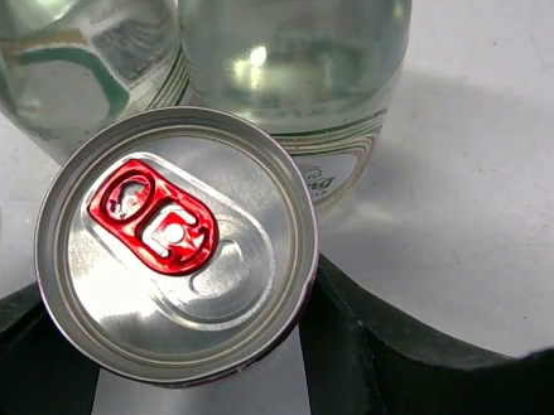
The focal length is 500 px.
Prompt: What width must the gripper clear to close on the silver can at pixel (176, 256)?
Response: ~0.051 m

